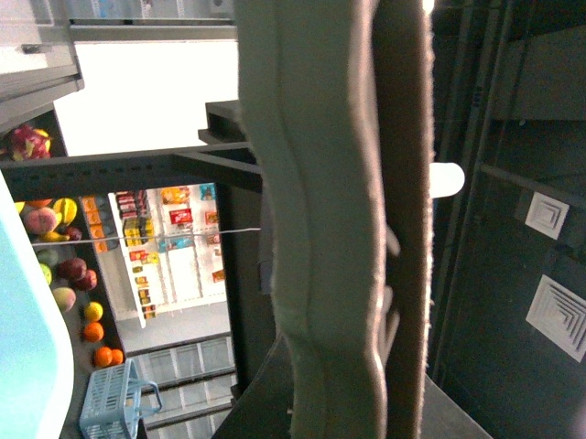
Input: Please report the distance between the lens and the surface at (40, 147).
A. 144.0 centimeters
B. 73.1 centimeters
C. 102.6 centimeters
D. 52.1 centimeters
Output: C.
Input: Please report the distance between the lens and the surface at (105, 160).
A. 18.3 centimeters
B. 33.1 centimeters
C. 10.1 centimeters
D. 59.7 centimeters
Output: D.
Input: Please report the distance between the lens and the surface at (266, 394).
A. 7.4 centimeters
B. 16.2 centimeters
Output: A.
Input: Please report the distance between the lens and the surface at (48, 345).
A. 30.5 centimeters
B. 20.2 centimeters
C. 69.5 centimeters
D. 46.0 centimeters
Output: B.
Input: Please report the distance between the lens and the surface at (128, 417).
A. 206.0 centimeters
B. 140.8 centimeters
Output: B.
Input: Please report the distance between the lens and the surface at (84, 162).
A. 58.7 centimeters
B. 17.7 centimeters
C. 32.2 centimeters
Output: A.
